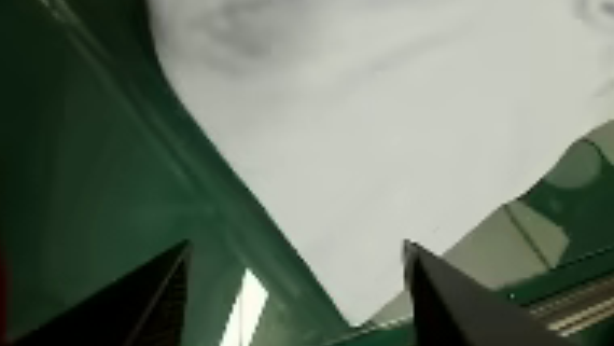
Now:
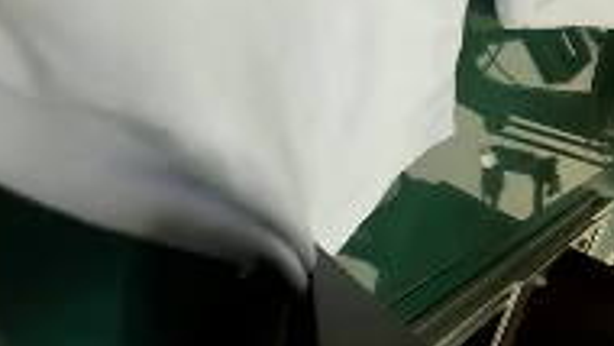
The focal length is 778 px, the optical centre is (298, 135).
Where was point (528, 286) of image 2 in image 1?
out of view
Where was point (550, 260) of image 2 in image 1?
out of view
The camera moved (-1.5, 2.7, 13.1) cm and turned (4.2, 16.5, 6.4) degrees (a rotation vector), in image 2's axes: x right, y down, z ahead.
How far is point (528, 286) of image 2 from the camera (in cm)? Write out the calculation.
Same point in image 1: out of view, so can't triangulate
Depth: about 50.1 cm
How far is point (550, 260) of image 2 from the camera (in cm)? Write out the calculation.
Same point in image 1: out of view, so can't triangulate
Depth: about 52.8 cm
